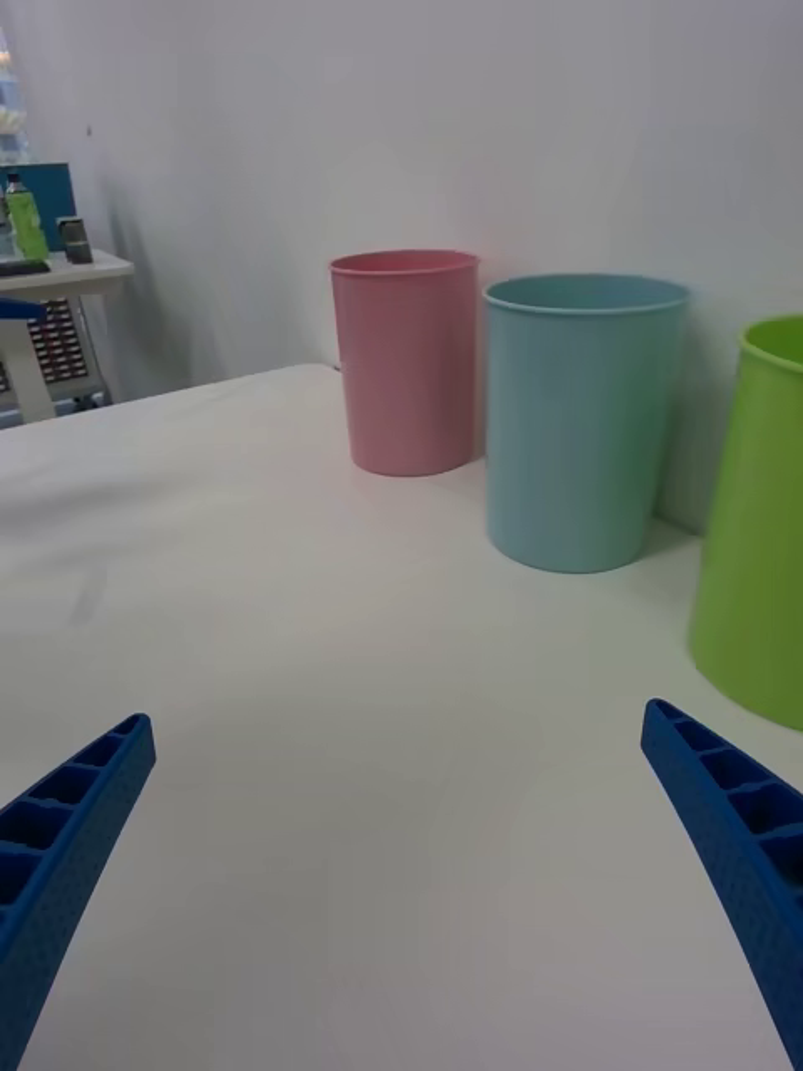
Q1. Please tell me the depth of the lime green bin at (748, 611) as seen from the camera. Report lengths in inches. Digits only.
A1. 15.7

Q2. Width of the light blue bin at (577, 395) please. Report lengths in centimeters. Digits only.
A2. 14.3

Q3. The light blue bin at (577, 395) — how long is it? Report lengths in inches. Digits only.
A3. 10.4

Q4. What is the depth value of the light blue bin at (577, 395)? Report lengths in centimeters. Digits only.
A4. 48.7

